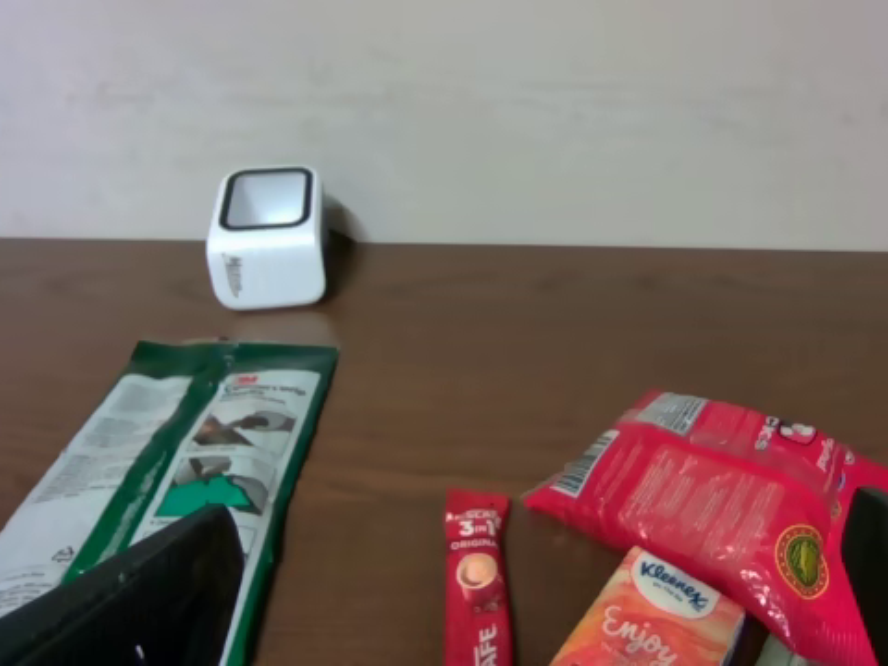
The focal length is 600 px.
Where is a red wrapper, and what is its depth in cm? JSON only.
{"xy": [474, 511], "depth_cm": 29.9}
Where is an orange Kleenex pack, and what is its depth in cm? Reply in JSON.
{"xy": [659, 620], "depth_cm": 23.1}
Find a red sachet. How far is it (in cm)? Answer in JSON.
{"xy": [713, 483], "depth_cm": 27.5}
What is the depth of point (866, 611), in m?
0.086
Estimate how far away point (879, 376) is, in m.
0.421
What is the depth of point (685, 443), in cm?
29.5
